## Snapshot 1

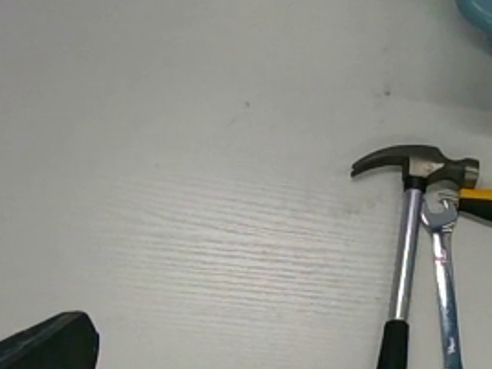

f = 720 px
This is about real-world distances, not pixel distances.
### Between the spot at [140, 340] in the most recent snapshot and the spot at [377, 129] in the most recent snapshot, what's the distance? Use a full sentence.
The direct distance between the spot at [140, 340] in the most recent snapshot and the spot at [377, 129] in the most recent snapshot works out to 203mm.

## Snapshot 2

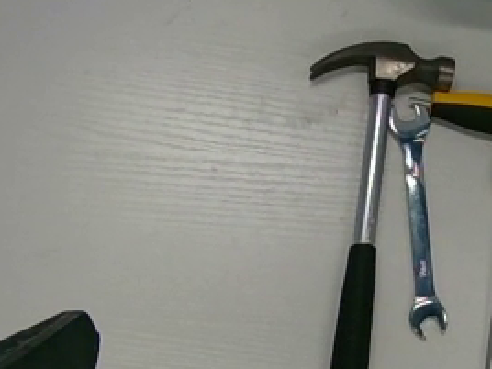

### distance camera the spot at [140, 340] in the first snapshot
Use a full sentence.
The spot at [140, 340] in the first snapshot lies at roughly 434mm from the camera.

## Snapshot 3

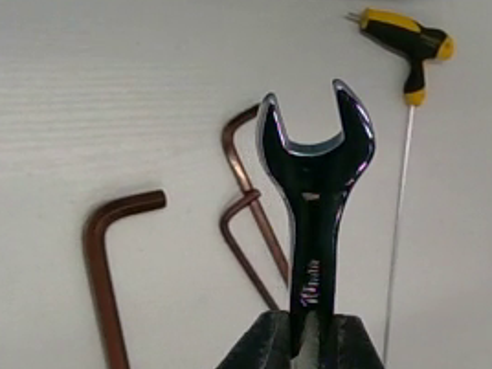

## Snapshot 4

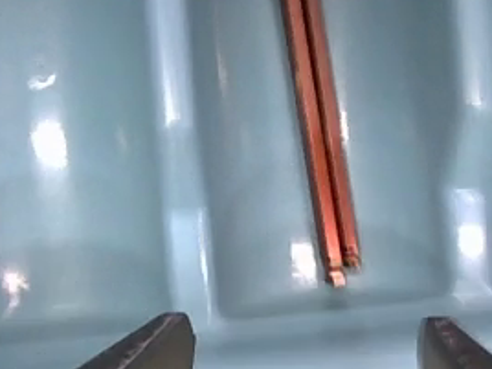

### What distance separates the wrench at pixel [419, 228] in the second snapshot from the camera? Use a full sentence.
The distance from the camera to the wrench at pixel [419, 228] in the second snapshot comes out to 391mm.

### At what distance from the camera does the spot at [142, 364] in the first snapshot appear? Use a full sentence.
Measured from the camera, the spot at [142, 364] in the first snapshot is 429mm away.

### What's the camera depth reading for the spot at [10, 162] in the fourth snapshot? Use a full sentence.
Along the camera's viewing axis, the spot at [10, 162] in the fourth snapshot is 336mm out.

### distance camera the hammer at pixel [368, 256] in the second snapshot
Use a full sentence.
The hammer at pixel [368, 256] in the second snapshot is at a depth of 381mm.

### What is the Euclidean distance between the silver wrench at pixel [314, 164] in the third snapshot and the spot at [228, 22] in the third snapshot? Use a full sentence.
The direct distance between the silver wrench at pixel [314, 164] in the third snapshot and the spot at [228, 22] in the third snapshot works out to 294mm.

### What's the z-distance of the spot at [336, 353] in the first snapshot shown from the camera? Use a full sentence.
The depth of the spot at [336, 353] in the first snapshot shown is 422mm.

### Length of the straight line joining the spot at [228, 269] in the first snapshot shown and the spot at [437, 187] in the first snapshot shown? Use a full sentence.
The Euclidean distance from the spot at [228, 269] in the first snapshot shown to the spot at [437, 187] in the first snapshot shown measures 143mm.

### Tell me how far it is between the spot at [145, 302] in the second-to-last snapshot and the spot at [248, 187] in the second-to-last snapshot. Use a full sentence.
As the crow flies, the spot at [145, 302] in the second-to-last snapshot to the spot at [248, 187] in the second-to-last snapshot is 87mm.

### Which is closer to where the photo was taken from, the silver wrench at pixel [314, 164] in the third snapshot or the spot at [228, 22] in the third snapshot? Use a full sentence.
Of the silver wrench at pixel [314, 164] in the third snapshot and the spot at [228, 22] in the third snapshot, the one in front from the camera's view is the silver wrench at pixel [314, 164] in the third snapshot.

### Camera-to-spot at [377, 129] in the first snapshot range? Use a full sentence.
The estimated depth of the spot at [377, 129] in the first snapshot from the camera is 476mm.

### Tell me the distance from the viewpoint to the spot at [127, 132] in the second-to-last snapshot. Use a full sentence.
Measured from the camera, the spot at [127, 132] in the second-to-last snapshot is 376mm away.

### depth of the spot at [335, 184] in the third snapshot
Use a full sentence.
The estimated depth of the spot at [335, 184] in the third snapshot from the camera is 130mm.

